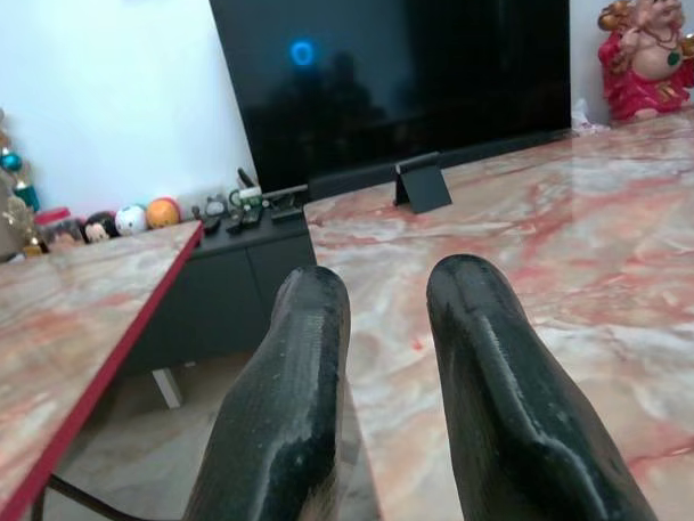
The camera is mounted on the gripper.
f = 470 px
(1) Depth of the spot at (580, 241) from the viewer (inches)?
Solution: 20 in or so.
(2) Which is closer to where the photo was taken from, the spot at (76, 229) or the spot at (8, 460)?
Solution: The spot at (8, 460) is the nearer one.
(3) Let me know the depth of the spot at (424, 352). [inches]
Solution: The depth is 15 in.
